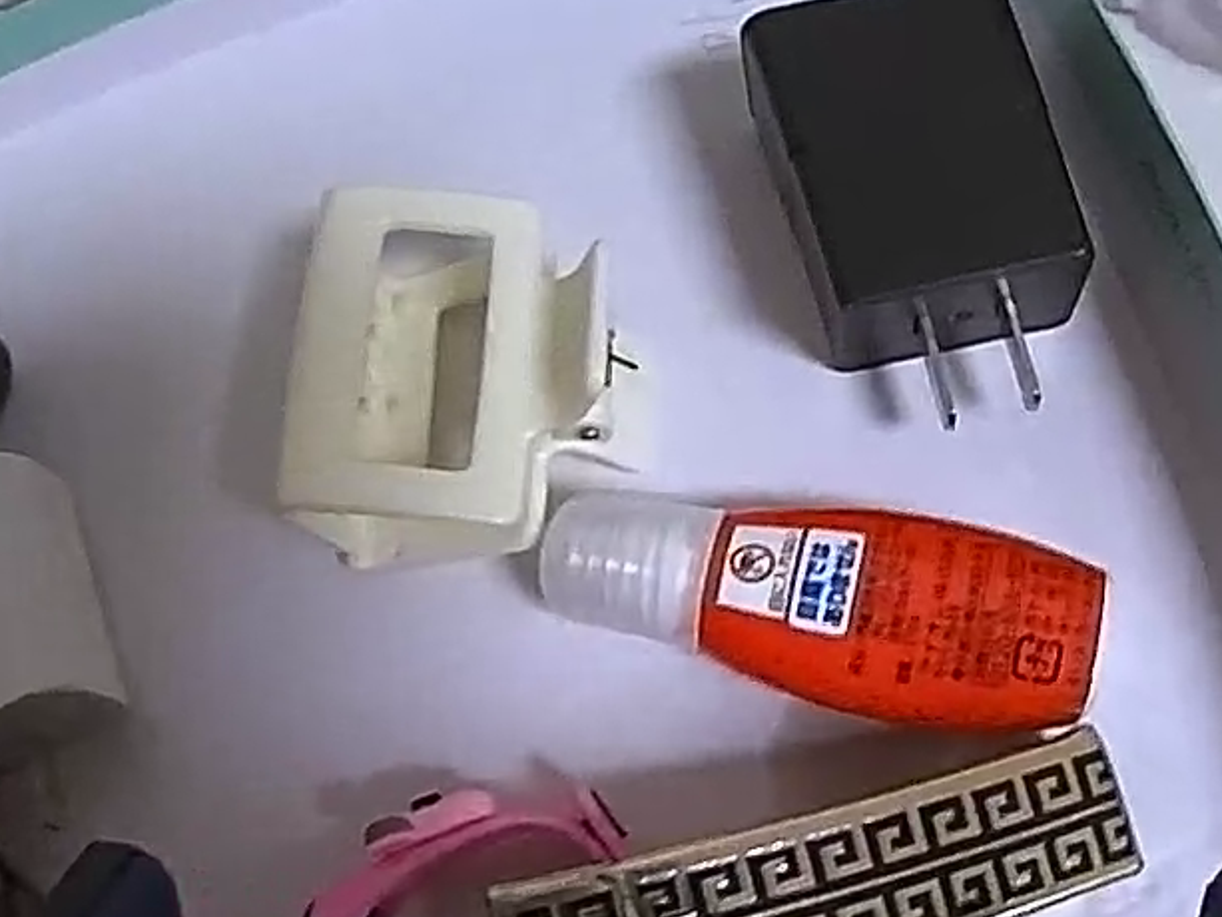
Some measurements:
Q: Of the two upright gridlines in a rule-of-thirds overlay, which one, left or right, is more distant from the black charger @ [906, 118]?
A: left
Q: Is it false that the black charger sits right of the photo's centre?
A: no
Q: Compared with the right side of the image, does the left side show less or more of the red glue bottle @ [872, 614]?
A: less
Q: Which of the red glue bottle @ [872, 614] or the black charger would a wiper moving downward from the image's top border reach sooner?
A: the black charger
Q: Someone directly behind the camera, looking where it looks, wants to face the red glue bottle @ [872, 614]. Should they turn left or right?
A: right
